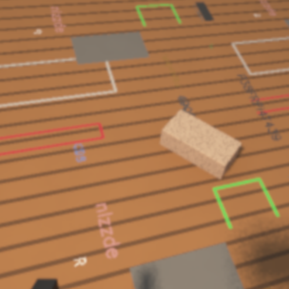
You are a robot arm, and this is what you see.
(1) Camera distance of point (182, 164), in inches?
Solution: 13.8 in
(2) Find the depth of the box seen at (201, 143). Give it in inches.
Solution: 13.3 in
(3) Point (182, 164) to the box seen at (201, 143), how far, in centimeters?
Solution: 2.7 cm
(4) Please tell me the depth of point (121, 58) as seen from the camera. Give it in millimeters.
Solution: 436 mm
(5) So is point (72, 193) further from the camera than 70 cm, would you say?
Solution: nope
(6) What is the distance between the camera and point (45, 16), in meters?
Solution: 0.473 m
